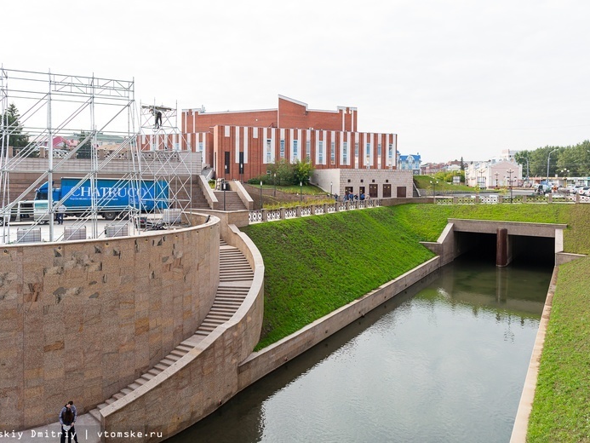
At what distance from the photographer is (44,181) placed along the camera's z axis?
33230mm

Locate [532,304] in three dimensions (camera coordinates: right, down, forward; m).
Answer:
(15.17, 5.30, 31.74)

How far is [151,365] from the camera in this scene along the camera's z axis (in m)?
16.1

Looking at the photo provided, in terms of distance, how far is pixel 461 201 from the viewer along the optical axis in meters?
51.3

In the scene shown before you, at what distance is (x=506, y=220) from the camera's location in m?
44.9

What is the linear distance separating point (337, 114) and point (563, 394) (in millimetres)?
62970

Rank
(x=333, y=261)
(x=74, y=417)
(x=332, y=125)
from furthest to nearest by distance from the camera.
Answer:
(x=332, y=125)
(x=333, y=261)
(x=74, y=417)

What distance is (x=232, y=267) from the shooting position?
78.6 feet

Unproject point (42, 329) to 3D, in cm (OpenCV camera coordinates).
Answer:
(-709, 302, 1361)

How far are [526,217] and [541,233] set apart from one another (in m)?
3.00

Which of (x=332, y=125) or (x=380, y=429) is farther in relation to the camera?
(x=332, y=125)

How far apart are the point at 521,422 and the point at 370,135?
2400 inches

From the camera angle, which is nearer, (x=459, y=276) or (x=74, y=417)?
(x=74, y=417)

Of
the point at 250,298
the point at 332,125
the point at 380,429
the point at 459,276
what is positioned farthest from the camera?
the point at 332,125

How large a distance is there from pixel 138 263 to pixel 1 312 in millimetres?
3973

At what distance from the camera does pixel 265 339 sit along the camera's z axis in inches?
809

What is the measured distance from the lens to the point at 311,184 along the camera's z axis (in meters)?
62.8

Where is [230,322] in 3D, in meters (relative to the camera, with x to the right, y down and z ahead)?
(-2.34, 3.64, 17.68)

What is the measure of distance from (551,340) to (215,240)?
1428 centimetres

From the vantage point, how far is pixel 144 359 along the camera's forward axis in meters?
15.9

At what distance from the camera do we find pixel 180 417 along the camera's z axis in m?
15.4

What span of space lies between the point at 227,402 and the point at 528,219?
36.0m
